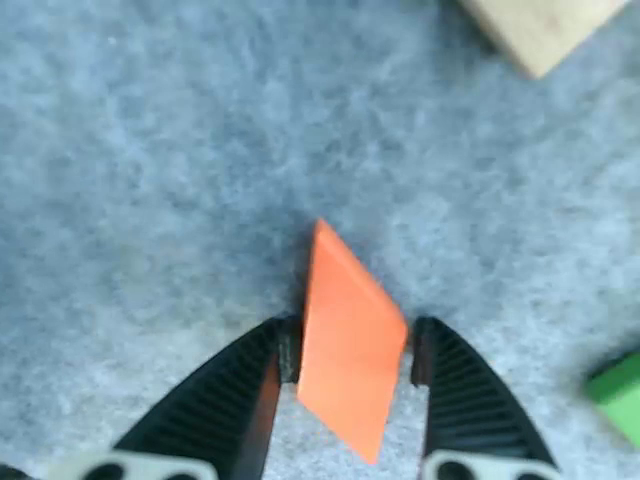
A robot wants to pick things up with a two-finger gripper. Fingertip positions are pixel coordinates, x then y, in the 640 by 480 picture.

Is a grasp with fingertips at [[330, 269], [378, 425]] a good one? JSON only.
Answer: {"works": false, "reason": "too_narrow"}

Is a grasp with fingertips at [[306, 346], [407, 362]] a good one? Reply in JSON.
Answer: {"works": false, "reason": "too_narrow"}

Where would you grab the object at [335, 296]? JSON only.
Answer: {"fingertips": [[258, 337], [454, 371]]}

